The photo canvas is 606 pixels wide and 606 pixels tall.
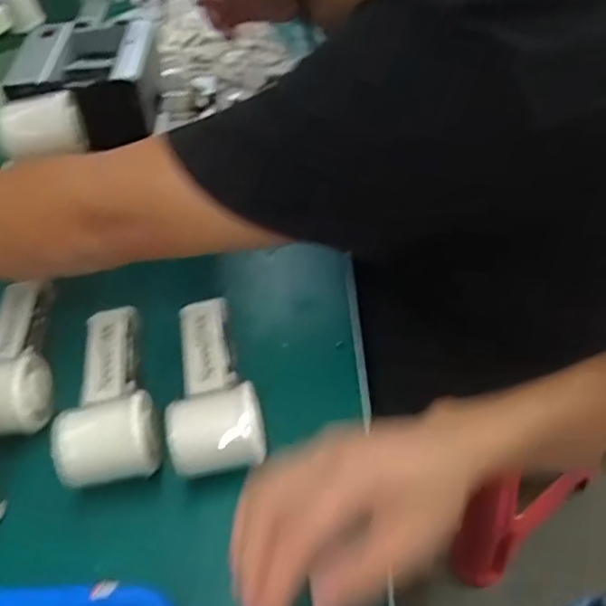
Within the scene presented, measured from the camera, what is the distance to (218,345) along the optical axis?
1.520ft

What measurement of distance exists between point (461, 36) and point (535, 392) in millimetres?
221

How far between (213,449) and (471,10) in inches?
12.21

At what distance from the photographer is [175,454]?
1.327ft

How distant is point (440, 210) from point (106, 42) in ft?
1.277

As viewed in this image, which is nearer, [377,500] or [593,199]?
[377,500]

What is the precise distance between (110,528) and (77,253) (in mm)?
195

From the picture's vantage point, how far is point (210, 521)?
0.421 m

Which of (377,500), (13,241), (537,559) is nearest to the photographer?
(377,500)

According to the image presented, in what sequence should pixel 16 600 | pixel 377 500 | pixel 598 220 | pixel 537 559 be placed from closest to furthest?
1. pixel 377 500
2. pixel 16 600
3. pixel 598 220
4. pixel 537 559

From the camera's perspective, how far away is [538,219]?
466mm

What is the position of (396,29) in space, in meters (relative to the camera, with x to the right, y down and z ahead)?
(0.050, -0.147, 0.322)

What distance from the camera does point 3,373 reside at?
43.3cm

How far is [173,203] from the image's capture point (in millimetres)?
390

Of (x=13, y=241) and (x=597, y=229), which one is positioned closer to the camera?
(x=13, y=241)

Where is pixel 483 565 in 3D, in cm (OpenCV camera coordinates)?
(31.3, 45.6, 103.9)

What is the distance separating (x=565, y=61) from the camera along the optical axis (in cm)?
35.4

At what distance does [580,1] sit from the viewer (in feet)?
1.133

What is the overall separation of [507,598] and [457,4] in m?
0.991

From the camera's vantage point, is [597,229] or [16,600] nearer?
[16,600]

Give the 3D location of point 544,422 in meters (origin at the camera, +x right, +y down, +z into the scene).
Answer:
(0.151, 0.075, 0.373)

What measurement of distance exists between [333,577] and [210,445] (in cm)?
15.6

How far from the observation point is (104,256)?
427 millimetres
